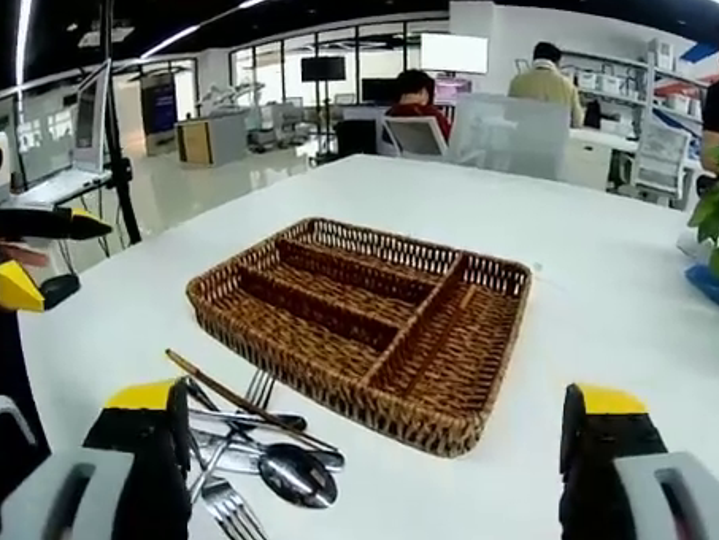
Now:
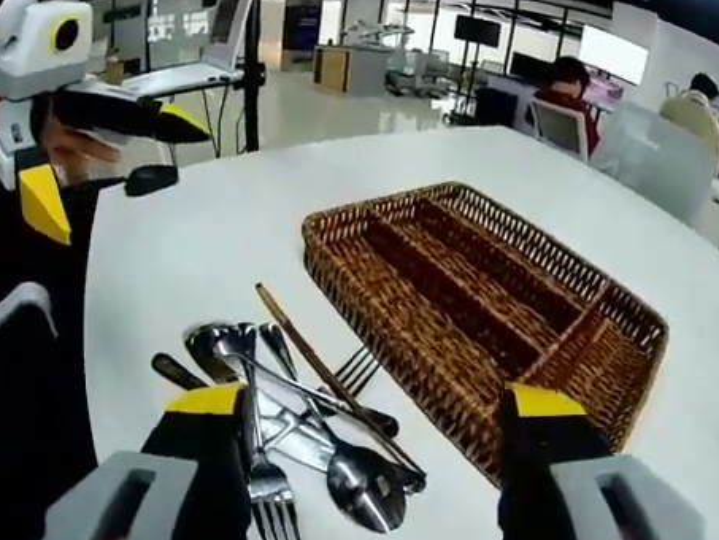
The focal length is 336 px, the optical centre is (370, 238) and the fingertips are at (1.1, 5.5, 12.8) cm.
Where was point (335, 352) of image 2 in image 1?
[239, 381]
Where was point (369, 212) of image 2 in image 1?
[238, 265]
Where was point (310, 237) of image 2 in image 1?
[195, 300]
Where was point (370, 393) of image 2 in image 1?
[275, 403]
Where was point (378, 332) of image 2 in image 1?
[268, 356]
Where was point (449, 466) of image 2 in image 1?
[357, 438]
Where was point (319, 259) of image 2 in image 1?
[207, 315]
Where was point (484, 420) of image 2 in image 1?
[370, 393]
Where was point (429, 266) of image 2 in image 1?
[295, 293]
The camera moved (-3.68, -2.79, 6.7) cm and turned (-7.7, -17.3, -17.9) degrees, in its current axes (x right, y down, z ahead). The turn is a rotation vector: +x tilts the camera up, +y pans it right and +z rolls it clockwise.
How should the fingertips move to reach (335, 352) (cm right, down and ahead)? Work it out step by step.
Same point in image 1: (239, 381)
Lens distortion: too large to triangulate
Estimated depth ≈ 27.4 cm
Right of the camera ≈ -3.0 cm
Down from the camera ≈ 9.7 cm
Offset = (right, down, depth) − fingertips = (-3.0, 9.7, 27.4) − (1.1, 5.5, 12.8) = (-4.1, 4.2, 14.6) cm
Between the fingers? no
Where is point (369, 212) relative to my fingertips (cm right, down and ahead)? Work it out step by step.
Same point in image 1: (238, 265)
Lens distortion: too large to triangulate
Estimated depth ≈ 38.2 cm
Right of the camera = (x − centre x) × depth ÷ focal length = (369 − 370) × 38.2 ÷ 336 = -0.1 cm
Down from the camera = (y − centre y) × depth ÷ focal length = (212 − 238) × 38.2 ÷ 336 = -3.0 cm
Offset = (right, down, depth) − fingertips = (-0.1, -3.0, 38.2) − (1.1, 5.5, 12.8) = (-1.2, -8.5, 25.4) cm
Between the fingers? no
